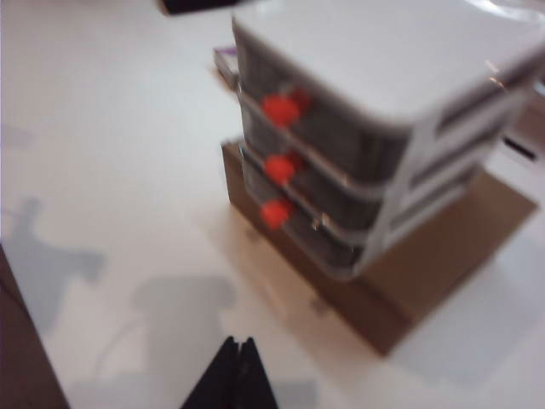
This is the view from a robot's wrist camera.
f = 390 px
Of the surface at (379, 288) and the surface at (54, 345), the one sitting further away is the surface at (54, 345).
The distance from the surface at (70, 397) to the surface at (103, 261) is 13 centimetres.
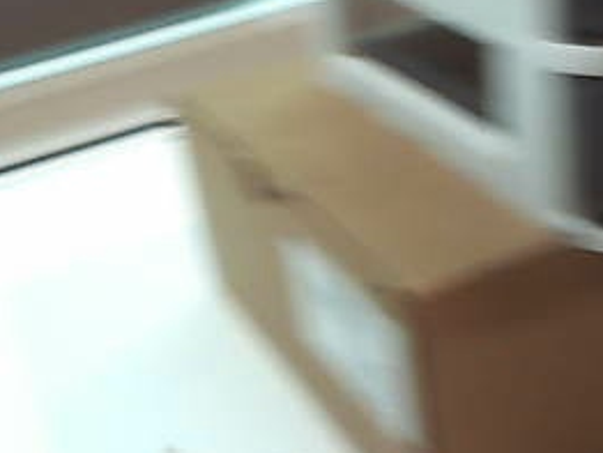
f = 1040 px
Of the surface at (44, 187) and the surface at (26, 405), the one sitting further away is the surface at (44, 187).
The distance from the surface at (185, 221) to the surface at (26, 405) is 14 centimetres.
